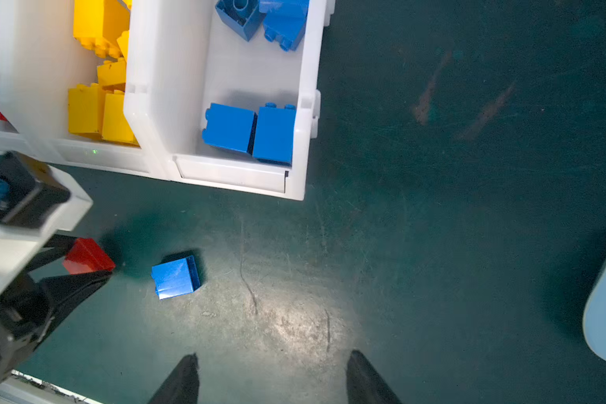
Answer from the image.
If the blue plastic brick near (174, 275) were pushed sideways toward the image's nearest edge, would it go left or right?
Left.
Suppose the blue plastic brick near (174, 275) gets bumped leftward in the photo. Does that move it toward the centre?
No.
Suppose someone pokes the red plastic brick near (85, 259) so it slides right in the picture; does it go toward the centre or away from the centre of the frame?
Toward the centre.
